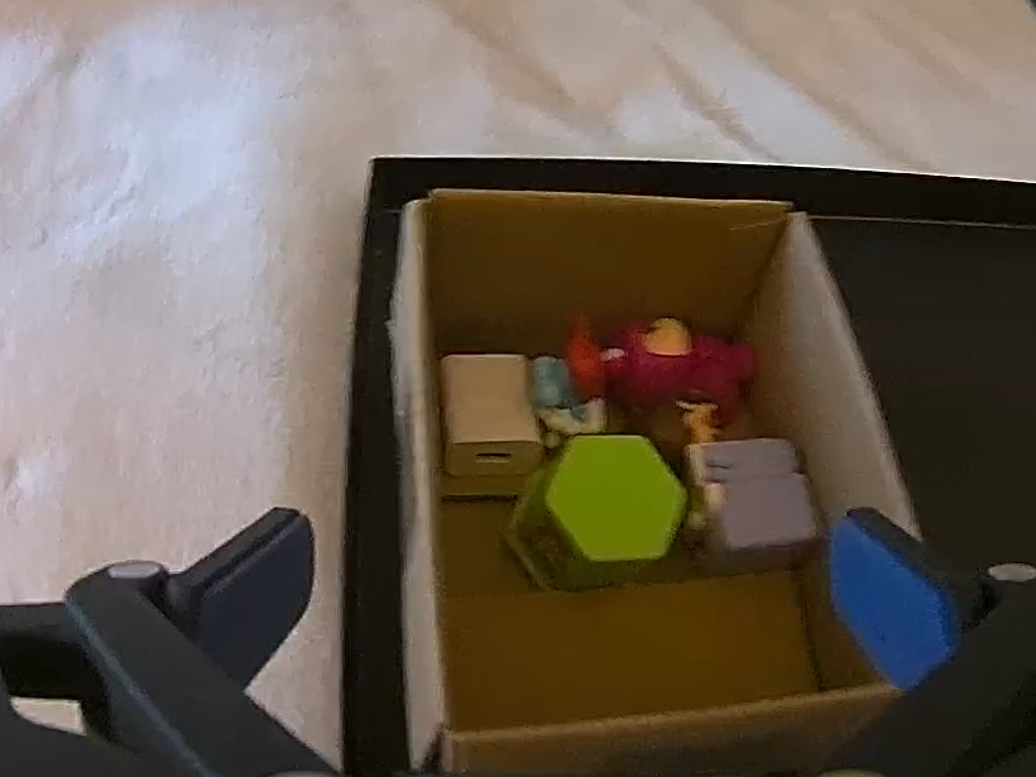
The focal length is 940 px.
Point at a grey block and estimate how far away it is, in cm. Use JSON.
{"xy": [758, 505], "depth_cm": 33.7}
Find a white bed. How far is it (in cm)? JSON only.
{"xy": [19, 215], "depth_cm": 45.7}
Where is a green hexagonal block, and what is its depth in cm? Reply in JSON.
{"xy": [607, 505], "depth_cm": 32.0}
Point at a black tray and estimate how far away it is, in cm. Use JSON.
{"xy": [1005, 341], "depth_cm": 47.1}
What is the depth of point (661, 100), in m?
0.593
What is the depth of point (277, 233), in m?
0.461
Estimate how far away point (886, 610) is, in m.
0.113
